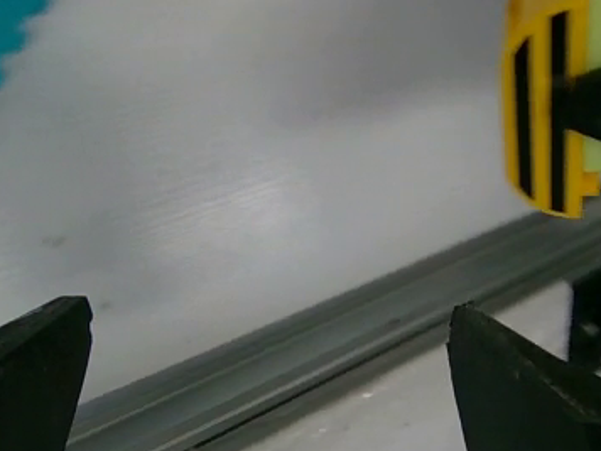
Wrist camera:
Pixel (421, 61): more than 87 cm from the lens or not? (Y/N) N.
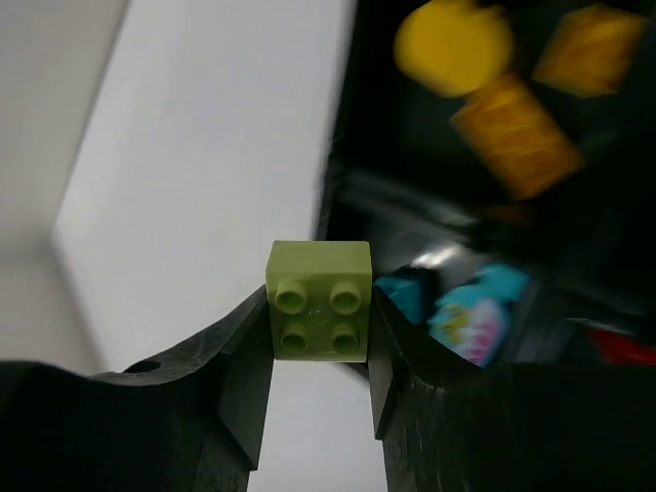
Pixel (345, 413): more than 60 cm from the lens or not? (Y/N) N.
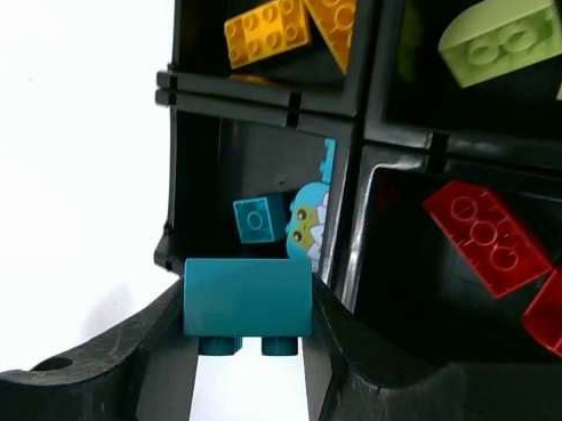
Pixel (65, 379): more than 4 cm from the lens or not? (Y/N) Y.
